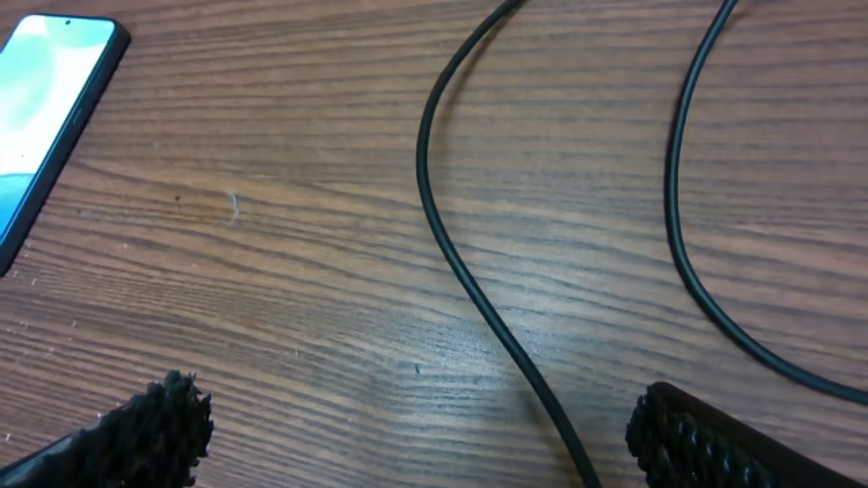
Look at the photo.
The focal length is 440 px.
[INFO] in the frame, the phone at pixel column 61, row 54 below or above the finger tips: above
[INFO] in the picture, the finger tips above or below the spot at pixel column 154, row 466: above
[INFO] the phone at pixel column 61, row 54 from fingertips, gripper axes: left 21 centimeters, up 6 centimeters, forward 20 centimeters
